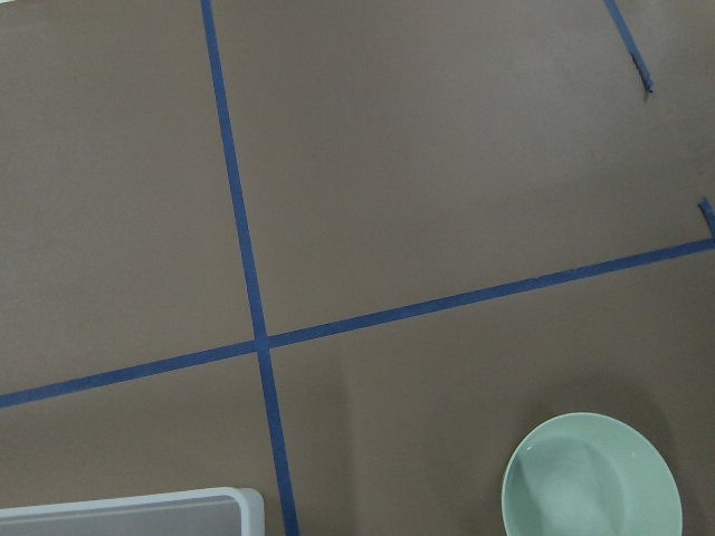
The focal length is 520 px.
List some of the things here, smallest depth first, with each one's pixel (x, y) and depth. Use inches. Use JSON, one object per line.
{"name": "light green bowl", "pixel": [574, 474], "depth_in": 15.1}
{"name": "blue tape strip", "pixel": [270, 398], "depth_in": 15.9}
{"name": "blue tape strip", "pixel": [616, 16], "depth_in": 20.2}

